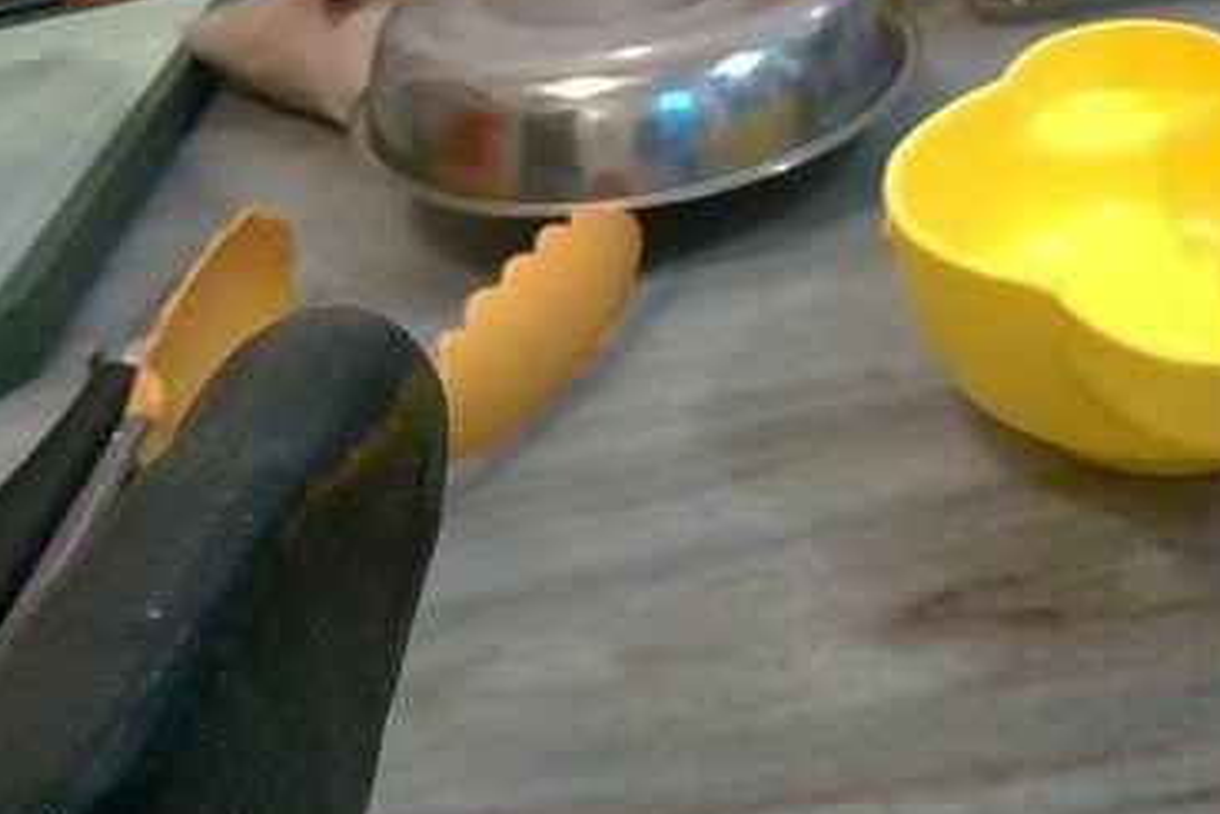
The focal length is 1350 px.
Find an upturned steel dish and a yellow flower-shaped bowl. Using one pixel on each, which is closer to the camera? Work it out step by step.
Upturned steel dish: pixel (636, 61), depth ≈ 36.4 cm
Yellow flower-shaped bowl: pixel (1171, 230), depth ≈ 30.4 cm
Comparison: 30.4 < 36.4
Closer: yellow flower-shaped bowl
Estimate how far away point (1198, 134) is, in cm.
30.2
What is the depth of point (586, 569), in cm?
26.1
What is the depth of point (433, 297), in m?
0.373
